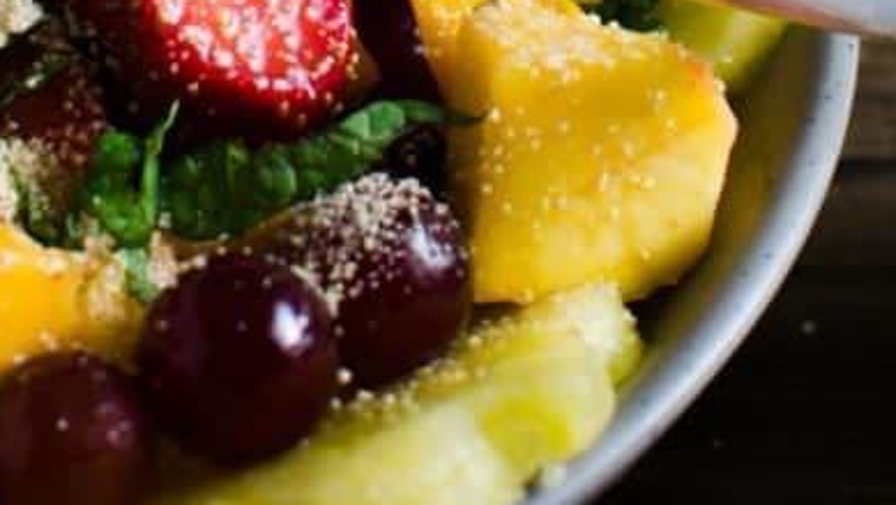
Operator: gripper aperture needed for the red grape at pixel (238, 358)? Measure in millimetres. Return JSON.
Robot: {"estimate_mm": 18}
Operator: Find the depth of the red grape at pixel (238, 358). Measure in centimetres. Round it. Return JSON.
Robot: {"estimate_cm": 43}
